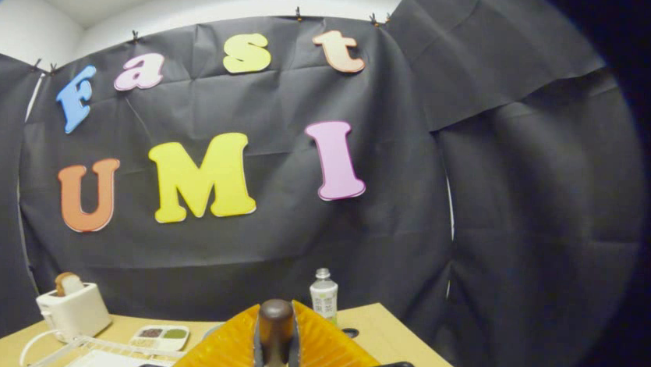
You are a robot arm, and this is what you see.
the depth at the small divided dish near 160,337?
425 mm
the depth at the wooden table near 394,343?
438 mm
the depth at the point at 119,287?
590 mm
